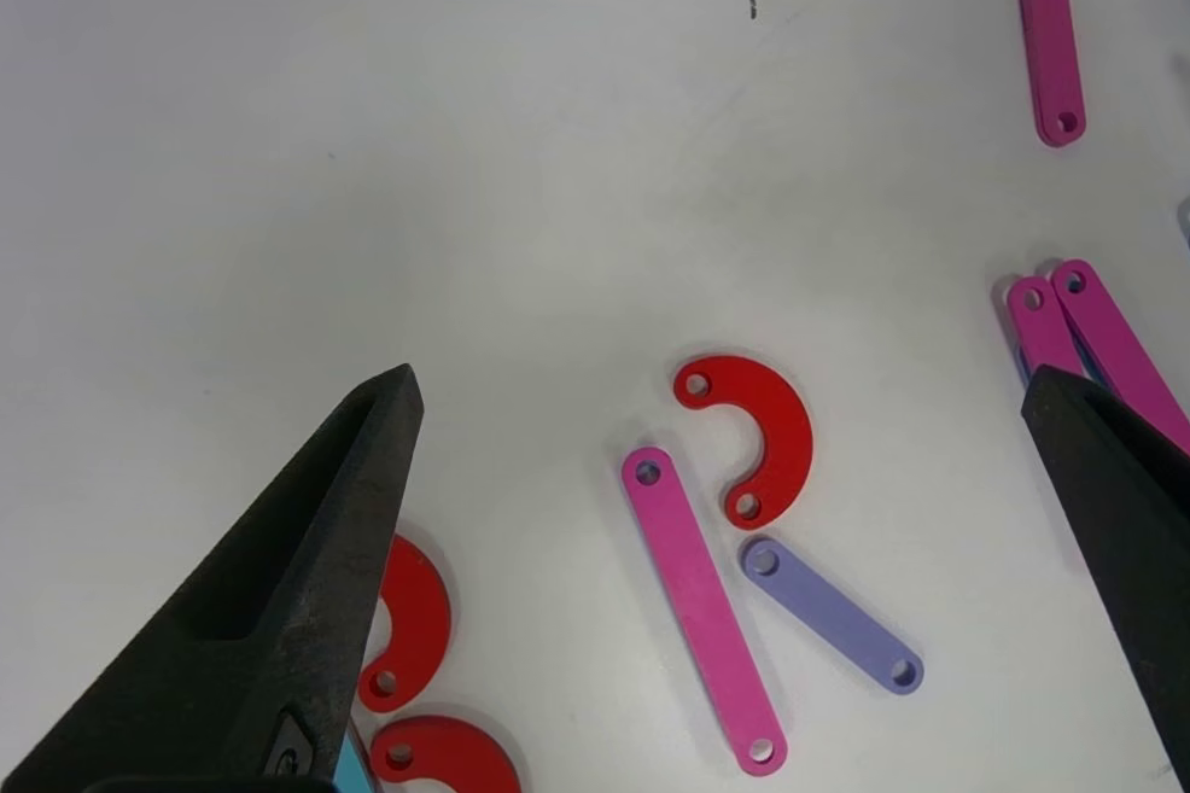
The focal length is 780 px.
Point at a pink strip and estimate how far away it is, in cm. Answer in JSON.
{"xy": [661, 511], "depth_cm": 29.1}
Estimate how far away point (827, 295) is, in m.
0.315
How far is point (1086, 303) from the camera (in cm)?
31.7
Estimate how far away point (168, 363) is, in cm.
28.4
